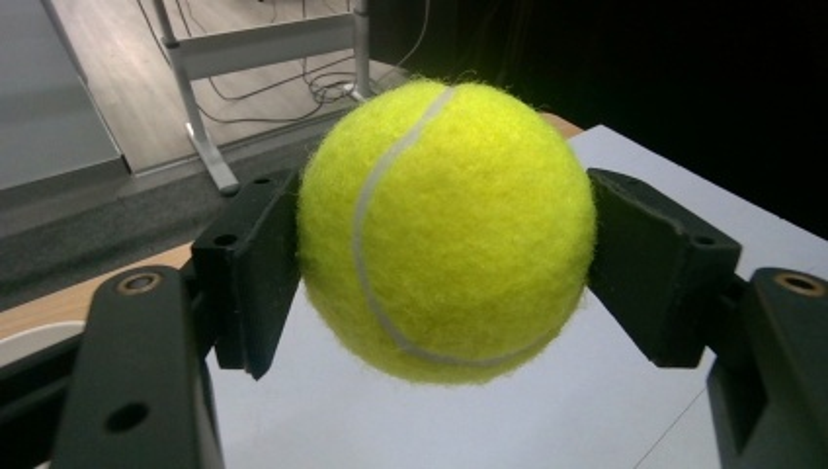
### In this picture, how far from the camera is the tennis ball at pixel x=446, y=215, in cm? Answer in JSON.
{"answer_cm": 8.4}

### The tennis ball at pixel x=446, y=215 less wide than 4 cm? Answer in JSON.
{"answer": false}

